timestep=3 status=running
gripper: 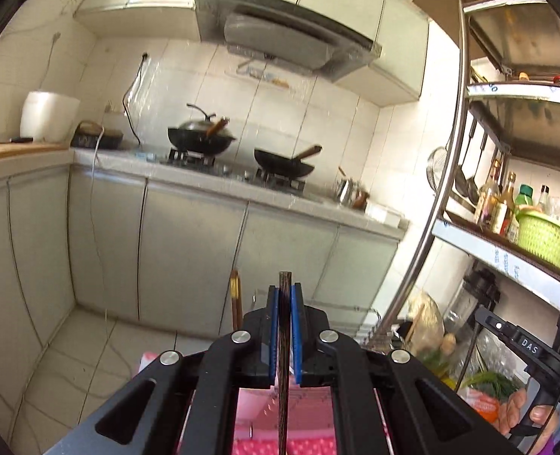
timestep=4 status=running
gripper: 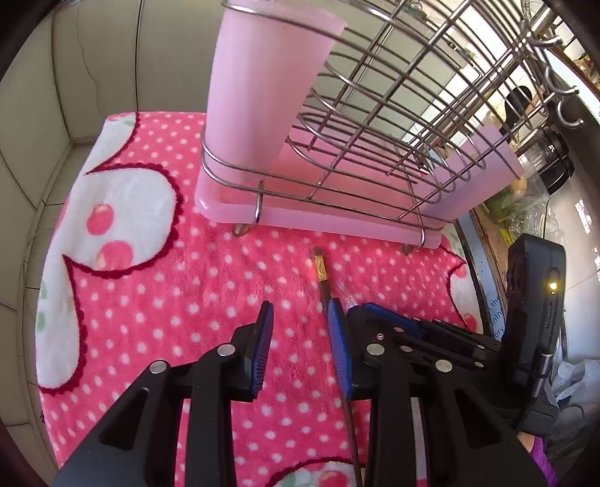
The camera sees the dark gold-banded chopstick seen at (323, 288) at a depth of 0.190 meters.
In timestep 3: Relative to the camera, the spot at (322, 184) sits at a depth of 1.501 meters.
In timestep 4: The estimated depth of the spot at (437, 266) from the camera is 0.272 meters.
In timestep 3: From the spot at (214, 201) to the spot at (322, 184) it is 0.872 meters.
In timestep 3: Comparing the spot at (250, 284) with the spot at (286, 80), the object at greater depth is the spot at (286, 80).
